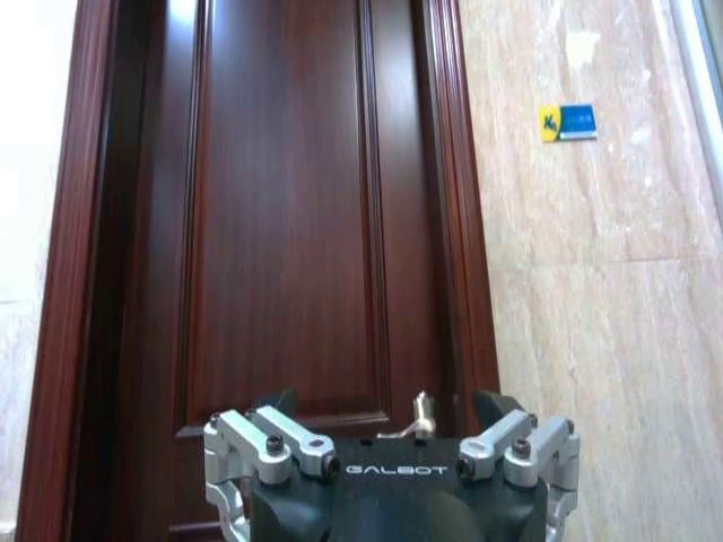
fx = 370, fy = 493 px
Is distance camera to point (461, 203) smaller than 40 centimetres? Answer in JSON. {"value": false}
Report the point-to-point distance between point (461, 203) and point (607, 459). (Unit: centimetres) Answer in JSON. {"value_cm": 43.6}
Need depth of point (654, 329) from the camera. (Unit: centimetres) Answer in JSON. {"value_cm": 69.4}
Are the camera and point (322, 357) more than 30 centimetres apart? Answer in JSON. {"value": true}
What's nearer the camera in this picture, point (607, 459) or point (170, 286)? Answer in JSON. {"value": "point (607, 459)"}
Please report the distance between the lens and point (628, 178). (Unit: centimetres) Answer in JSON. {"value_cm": 75.5}
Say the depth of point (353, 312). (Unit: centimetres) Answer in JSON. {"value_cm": 79.3}
